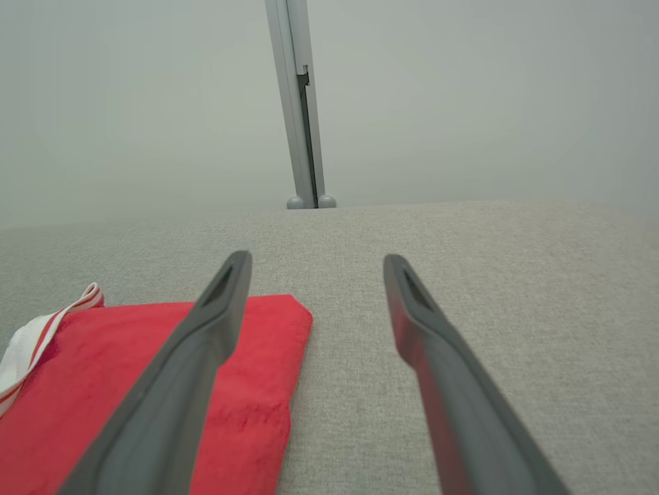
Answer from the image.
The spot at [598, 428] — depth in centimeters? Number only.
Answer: 18.6
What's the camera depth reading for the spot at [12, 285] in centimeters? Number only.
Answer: 34.4
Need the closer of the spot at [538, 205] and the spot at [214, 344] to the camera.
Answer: spot at [214, 344]
